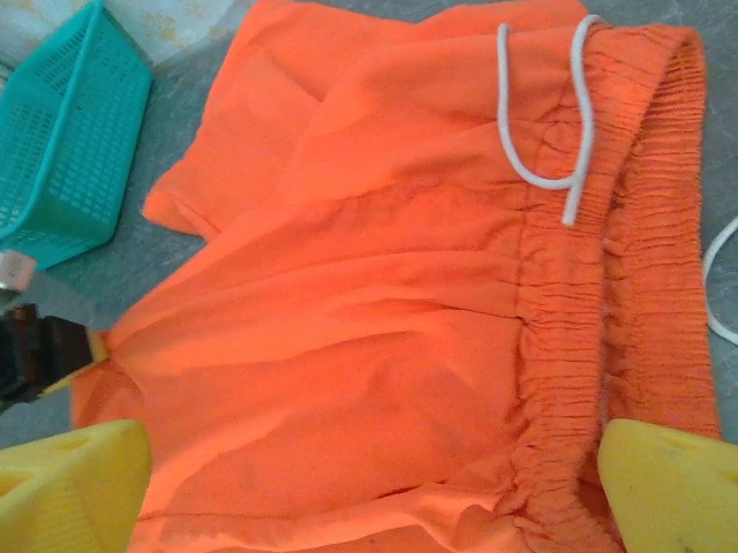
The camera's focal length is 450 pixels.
How far from the camera would you say the shorts located at 381,323 is (millimeters)? Answer in a sentence.
The depth at the shorts located at 381,323 is 263 millimetres.
How far from the camera would you say the waistband located at 577,334 is (millimeters)? Answer in a sentence.
The depth at the waistband located at 577,334 is 223 millimetres.
How far from the camera would you say point 444,190 is (millimeters)? Answer in a sentence.
The depth at point 444,190 is 285 millimetres.
How far from the camera would you say point 419,495 is (millimeters)? Answer in a sentence.
The depth at point 419,495 is 211 millimetres.
How far from the camera would you say point 226,190 is (millimeters)? Answer in a sentence.
The depth at point 226,190 is 434 millimetres.
How far from the camera would you say point 362,89 is (millimeters)? Answer in a sentence.
The depth at point 362,89 is 322 millimetres.
How far does point 579,402 lie from the point of view of this shot (millimeters)? Answer in a sentence.
From the lens, point 579,402 is about 209 millimetres away.
Give an estimate of the distance between the shorts located at 381,323 and the waistband located at 577,334. In millimeters, please. Answer in a sentence.
A string stretched from the shorts located at 381,323 to the waistband located at 577,334 would measure 105 millimetres.
